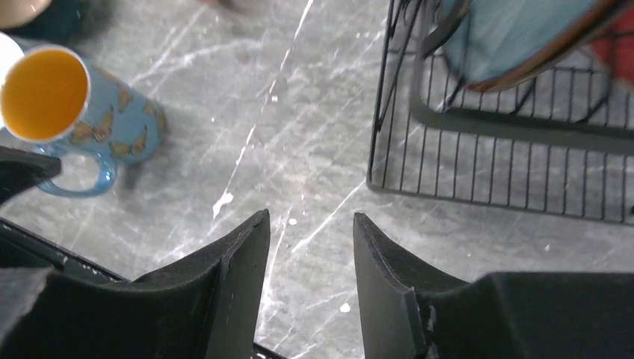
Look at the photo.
Fingertips to the mug at pixel (119, 134), what's the distance in centimetres? Just the number.
26.1
